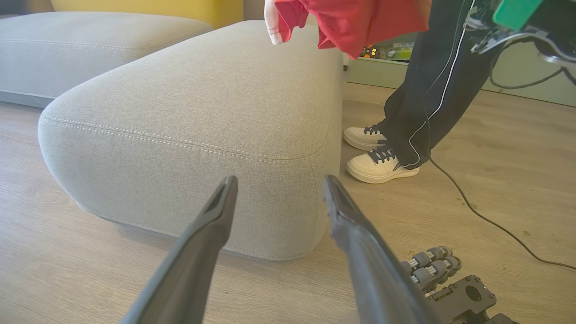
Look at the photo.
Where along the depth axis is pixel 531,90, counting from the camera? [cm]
151.9
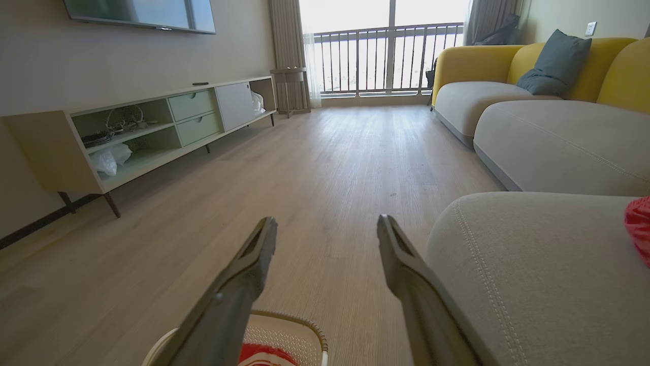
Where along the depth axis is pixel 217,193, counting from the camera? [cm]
133.5
